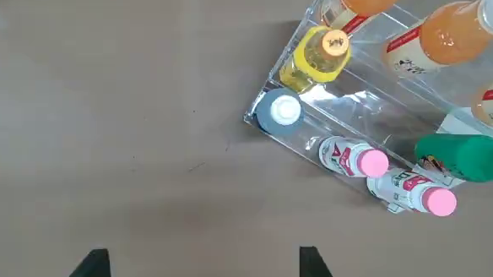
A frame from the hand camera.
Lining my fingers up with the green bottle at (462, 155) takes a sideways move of 32.6 cm right.
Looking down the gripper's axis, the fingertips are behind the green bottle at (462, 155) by 28.3 cm.
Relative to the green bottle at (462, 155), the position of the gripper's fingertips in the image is lower.
